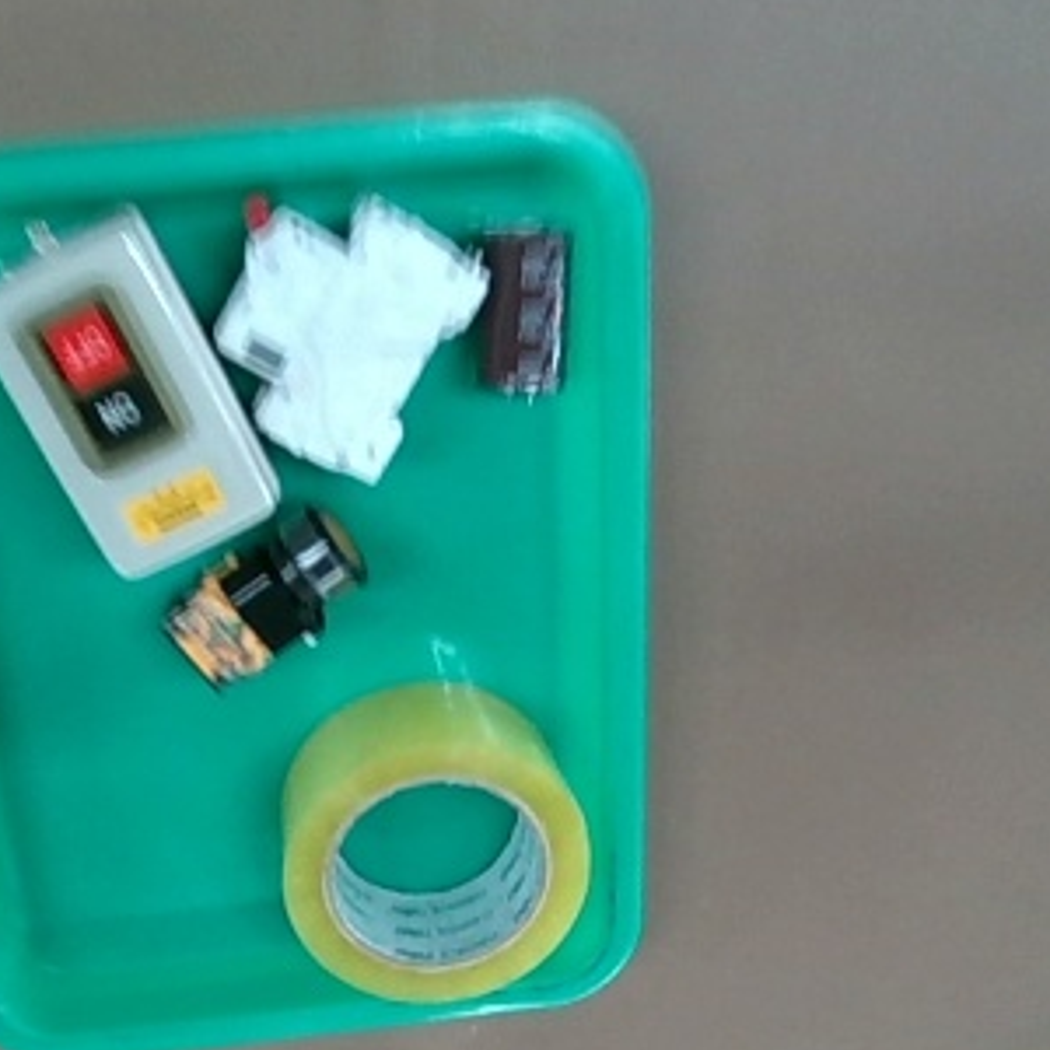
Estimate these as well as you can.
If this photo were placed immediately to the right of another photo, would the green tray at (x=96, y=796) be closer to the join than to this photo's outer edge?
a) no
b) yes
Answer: b
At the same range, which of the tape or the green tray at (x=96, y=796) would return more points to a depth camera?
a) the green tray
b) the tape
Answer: a
